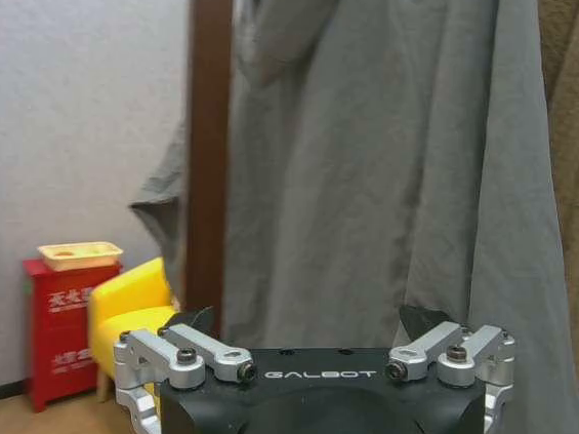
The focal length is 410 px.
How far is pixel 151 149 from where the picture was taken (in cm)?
197.9

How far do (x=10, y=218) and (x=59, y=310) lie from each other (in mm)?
427

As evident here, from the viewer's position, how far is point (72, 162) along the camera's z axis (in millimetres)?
1743

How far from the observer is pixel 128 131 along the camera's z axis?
1894 mm

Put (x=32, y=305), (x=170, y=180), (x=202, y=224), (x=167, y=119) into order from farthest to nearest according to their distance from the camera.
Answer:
(x=167, y=119), (x=32, y=305), (x=170, y=180), (x=202, y=224)

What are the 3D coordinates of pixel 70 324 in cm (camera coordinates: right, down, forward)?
(-89.5, 44.0, 162.5)

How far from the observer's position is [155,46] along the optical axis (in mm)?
1924

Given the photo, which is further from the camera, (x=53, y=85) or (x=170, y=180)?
(x=53, y=85)

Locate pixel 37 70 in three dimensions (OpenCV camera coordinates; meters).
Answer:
(-1.018, -0.592, 1.613)

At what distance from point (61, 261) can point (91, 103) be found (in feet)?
2.306

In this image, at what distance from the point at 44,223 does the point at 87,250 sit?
210 mm

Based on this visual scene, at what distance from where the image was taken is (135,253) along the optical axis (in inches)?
78.50

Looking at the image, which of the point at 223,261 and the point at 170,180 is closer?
the point at 223,261

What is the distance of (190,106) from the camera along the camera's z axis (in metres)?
0.419

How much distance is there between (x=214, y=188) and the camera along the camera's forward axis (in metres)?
0.439

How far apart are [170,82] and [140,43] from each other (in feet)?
0.705

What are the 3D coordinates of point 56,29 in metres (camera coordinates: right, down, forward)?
(-0.955, -0.770, 1.641)

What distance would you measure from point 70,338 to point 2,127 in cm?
87.6

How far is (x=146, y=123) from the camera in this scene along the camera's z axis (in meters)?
1.942

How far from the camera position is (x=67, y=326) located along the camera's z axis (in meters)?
1.615

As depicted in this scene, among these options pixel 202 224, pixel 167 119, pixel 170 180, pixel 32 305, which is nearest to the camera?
pixel 202 224

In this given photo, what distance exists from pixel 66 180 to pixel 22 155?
188 millimetres

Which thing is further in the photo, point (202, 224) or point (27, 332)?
point (27, 332)
